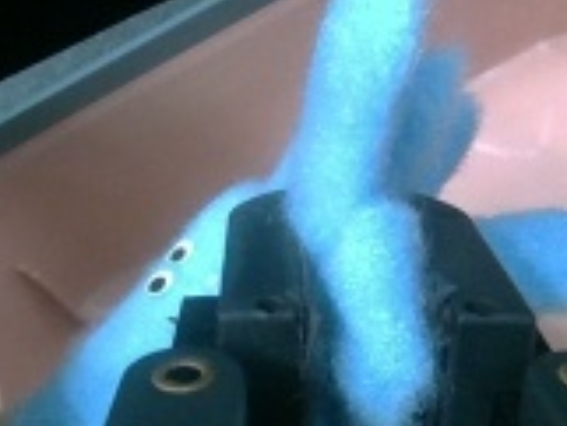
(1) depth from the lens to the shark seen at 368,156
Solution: 93 millimetres.
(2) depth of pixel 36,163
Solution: 256 millimetres.
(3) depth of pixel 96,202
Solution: 274 millimetres.
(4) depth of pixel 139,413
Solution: 65 millimetres.
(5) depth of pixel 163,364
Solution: 72 millimetres.
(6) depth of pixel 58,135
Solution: 253 millimetres.
